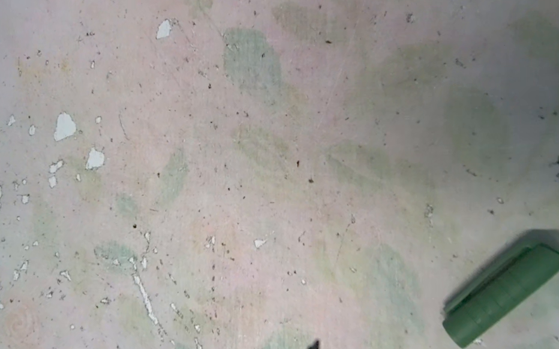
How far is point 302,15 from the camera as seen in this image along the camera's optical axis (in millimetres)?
220

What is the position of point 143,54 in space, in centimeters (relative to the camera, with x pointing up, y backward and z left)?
(7.3, -25.5, 8.8)

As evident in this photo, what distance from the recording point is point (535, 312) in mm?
189

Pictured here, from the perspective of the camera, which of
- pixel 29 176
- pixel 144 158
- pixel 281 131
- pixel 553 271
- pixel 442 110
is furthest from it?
pixel 29 176

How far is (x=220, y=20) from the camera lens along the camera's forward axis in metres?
0.236

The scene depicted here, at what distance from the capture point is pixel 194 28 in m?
0.242

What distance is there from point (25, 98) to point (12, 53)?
0.119 feet

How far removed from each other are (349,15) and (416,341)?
0.157 metres

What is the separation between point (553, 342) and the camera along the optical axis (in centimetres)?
18.7

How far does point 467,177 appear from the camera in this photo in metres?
0.196

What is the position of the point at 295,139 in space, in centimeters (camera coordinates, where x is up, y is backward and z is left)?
(1.8, -22.3, -0.8)

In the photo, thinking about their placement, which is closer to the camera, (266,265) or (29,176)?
(266,265)

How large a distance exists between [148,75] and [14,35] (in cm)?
12.9

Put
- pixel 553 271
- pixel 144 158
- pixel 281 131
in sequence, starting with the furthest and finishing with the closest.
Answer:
pixel 144 158 → pixel 281 131 → pixel 553 271

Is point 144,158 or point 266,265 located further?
point 144,158

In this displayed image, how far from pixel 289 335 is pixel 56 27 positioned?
25.1cm

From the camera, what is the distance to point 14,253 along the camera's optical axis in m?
0.299

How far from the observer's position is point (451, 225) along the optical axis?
0.199m

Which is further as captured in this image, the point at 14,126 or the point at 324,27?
the point at 14,126

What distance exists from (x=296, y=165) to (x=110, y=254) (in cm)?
14.1

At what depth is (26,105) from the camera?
29.1 cm

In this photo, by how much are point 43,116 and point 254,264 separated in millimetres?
187

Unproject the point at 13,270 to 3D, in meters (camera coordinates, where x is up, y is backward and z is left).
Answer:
(-0.067, -0.299, 0.201)
